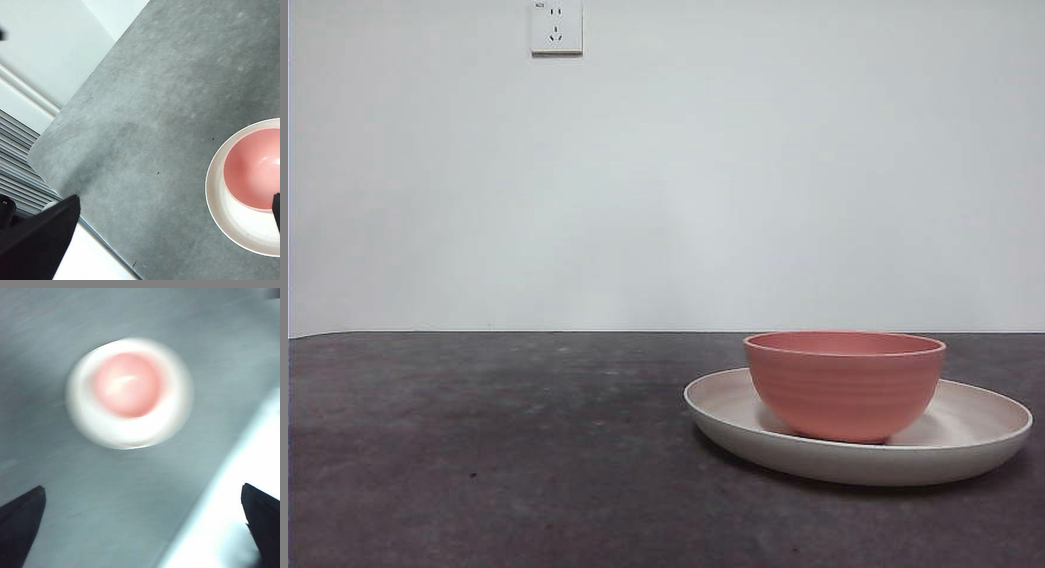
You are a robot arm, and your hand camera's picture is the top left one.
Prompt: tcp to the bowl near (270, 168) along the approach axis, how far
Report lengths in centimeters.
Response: 24.8cm

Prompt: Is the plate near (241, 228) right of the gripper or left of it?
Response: right

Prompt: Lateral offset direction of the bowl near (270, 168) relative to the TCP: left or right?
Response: right

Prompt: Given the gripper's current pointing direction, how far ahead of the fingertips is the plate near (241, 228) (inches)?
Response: 7.6in

